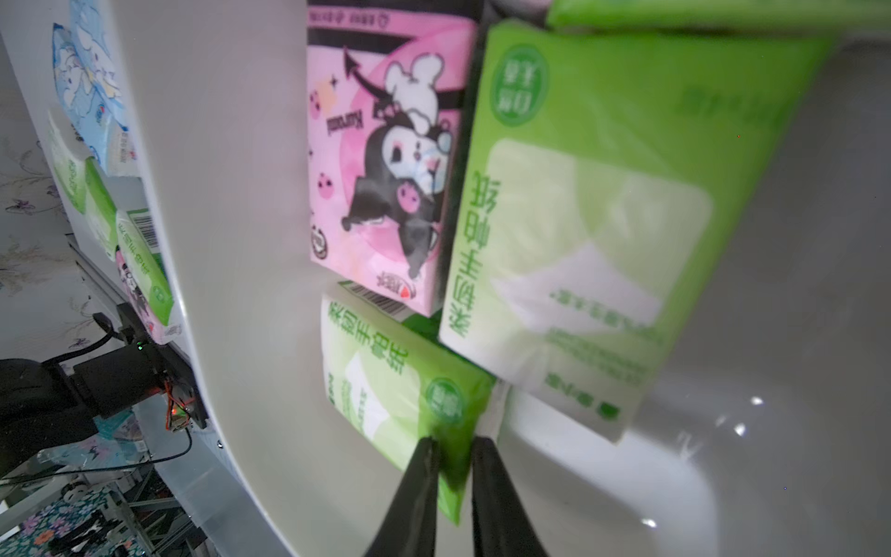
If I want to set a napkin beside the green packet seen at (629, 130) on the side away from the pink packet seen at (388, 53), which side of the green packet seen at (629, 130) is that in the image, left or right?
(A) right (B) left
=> A
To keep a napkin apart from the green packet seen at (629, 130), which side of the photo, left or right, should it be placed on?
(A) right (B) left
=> B
